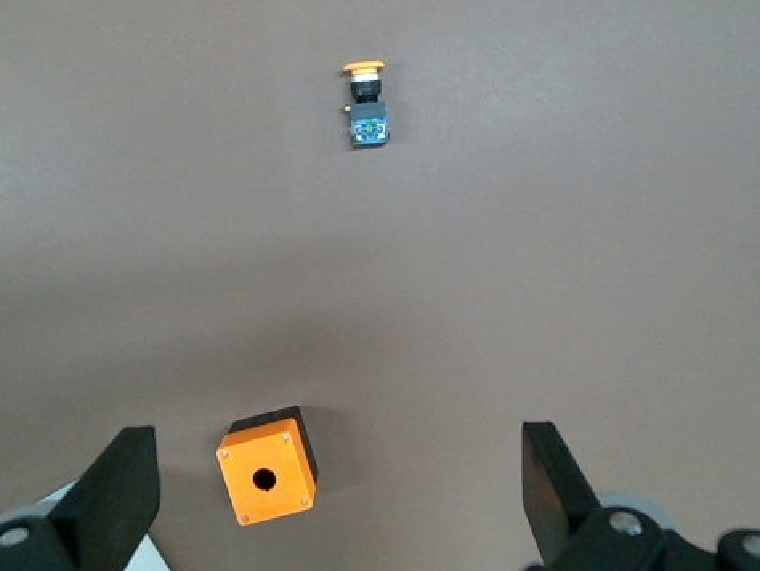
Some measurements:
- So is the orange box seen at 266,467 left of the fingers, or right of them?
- Left
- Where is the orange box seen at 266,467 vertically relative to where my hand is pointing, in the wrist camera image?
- 222 mm down
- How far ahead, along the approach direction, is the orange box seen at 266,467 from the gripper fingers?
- 379 mm
